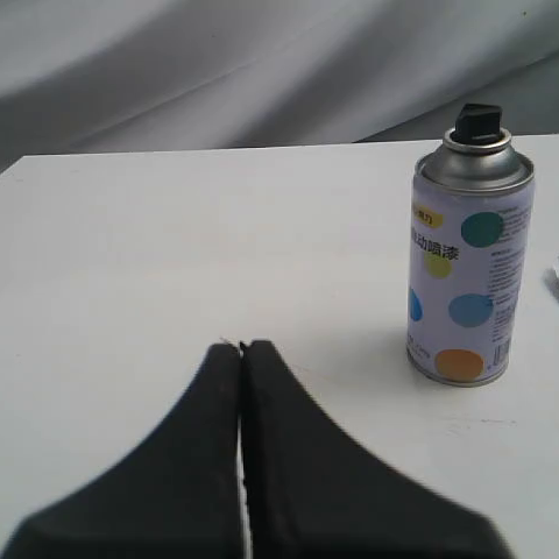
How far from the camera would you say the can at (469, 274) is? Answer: It's roughly 30 cm from the lens.
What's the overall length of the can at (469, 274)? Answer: around 16 cm
